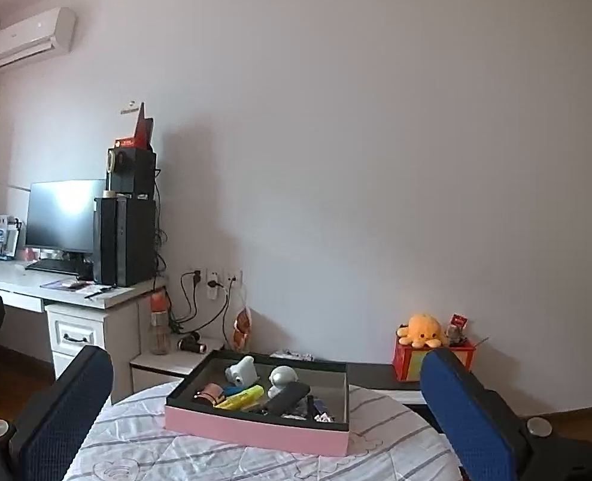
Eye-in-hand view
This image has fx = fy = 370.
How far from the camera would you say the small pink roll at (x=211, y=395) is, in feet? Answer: 1.8 feet.
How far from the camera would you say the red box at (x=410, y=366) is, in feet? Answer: 4.5 feet.
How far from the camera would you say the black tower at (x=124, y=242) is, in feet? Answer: 4.4 feet.
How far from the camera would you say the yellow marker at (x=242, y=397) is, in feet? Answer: 1.8 feet.
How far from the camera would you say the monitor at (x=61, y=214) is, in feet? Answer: 5.1 feet.
